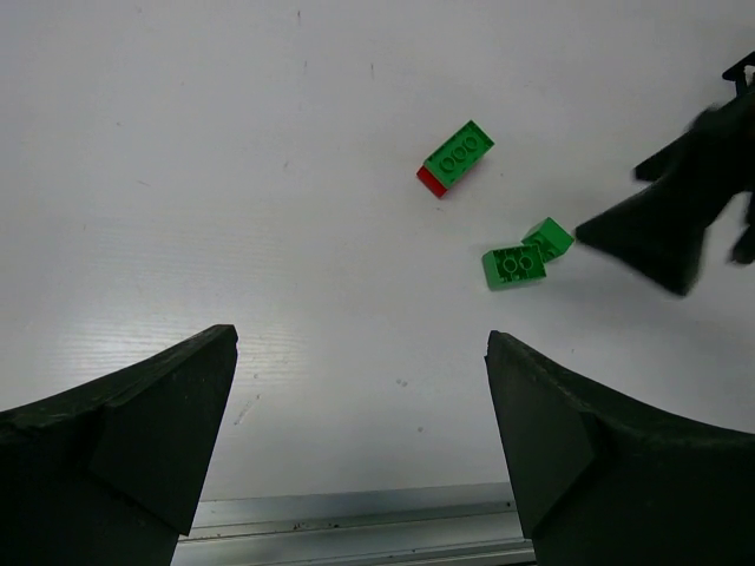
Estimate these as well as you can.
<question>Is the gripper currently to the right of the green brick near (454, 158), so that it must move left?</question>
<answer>No.</answer>
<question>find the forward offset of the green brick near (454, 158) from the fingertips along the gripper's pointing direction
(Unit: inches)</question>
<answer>Estimated 10.5 inches.</answer>
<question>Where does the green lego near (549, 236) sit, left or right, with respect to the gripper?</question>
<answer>Right, as far as I can tell.</answer>
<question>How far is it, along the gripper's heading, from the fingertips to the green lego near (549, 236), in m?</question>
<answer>0.212 meters from the fingertips.</answer>
